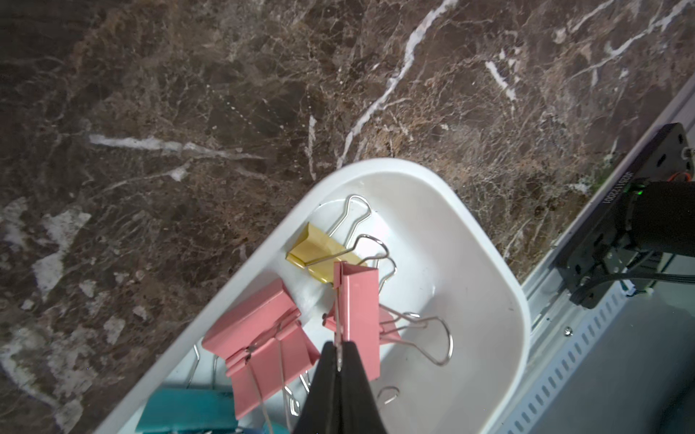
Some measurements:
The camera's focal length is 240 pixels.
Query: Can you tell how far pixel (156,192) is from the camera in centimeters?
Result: Around 13.6 cm
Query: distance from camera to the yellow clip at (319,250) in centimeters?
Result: Around 14.7 cm
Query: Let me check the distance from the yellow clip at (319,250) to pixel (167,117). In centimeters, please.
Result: Around 10.8 cm
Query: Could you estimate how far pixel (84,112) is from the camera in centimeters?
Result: Around 12.3 cm
